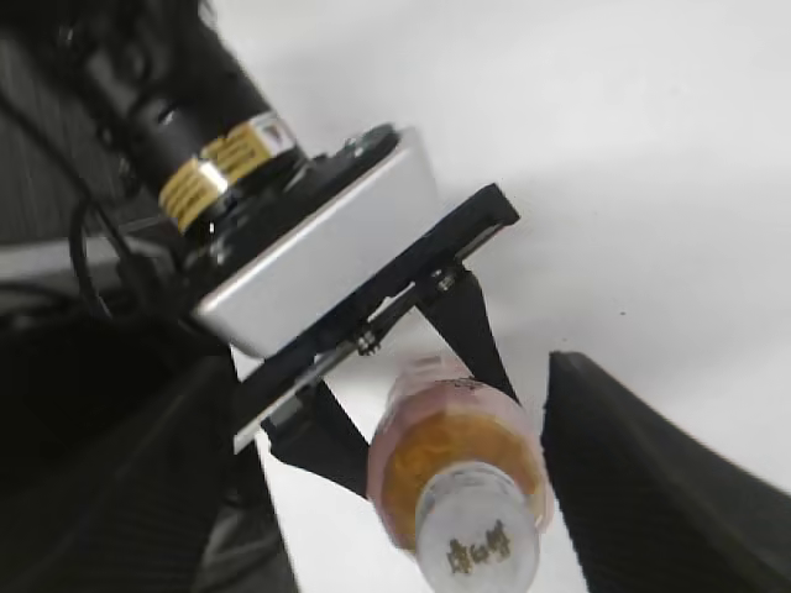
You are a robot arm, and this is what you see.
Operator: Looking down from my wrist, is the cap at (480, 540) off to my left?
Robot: no
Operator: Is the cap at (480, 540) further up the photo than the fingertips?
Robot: no
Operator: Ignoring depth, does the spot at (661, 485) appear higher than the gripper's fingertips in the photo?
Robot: no
